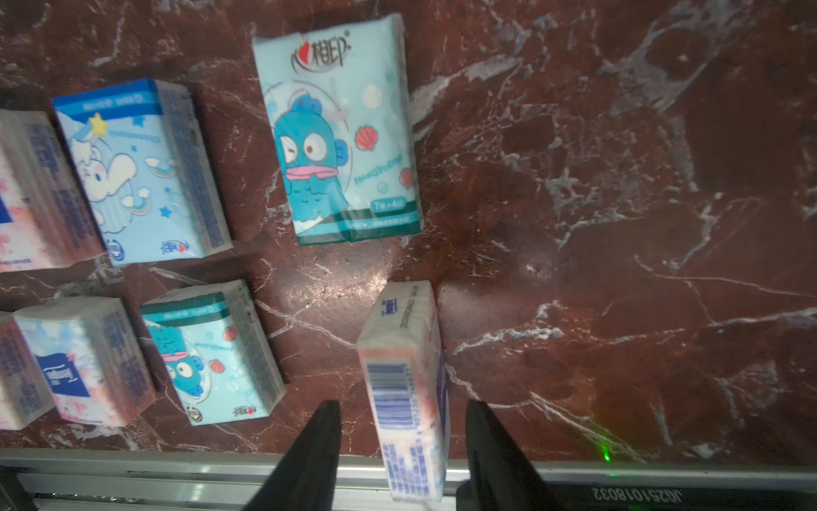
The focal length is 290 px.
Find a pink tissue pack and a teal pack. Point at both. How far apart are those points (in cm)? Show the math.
Pink tissue pack: pixel (78, 334), depth ~ 16.5 cm
Teal pack: pixel (333, 73), depth ~ 10.0 cm
Offset across the image ~ 19.2 cm
Depth offset = 16.5 - 10.0 = 6.5 cm
Straight-line distance = sqrt(offset across the image**2 + depth offset**2) = sqrt(19.2**2 + 6.5**2) = 20.3 cm
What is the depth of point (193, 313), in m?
0.146
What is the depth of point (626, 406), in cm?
15.4
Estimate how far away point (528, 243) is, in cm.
13.7
